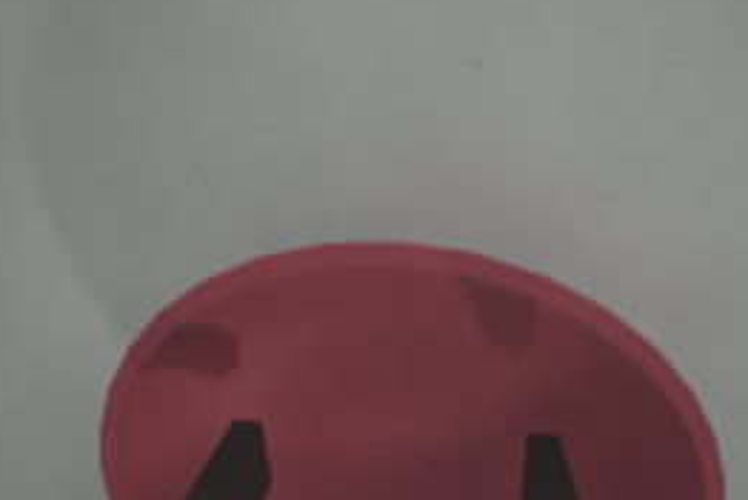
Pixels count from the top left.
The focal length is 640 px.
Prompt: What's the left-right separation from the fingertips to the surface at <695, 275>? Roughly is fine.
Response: 5 centimeters to the right

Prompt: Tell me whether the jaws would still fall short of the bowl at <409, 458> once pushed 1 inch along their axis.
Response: No

